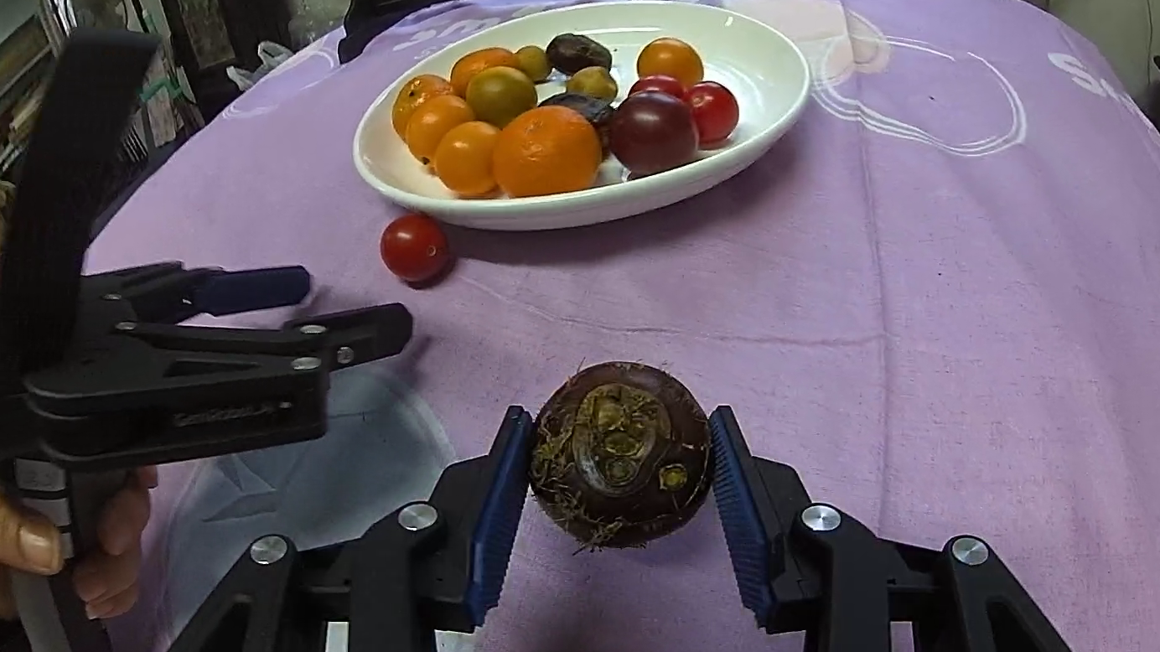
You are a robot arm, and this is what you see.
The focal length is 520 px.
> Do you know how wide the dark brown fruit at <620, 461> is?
39 mm
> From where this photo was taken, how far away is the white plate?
290 mm
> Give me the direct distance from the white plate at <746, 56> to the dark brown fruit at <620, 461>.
270 mm
